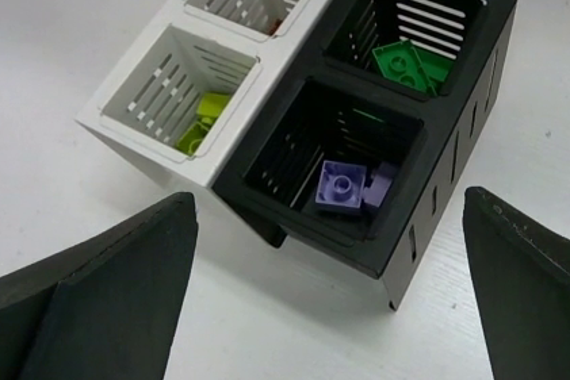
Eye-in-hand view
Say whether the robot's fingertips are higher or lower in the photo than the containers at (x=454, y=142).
lower
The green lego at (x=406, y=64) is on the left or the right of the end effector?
right
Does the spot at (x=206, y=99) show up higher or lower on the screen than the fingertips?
higher
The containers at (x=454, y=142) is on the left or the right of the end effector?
right
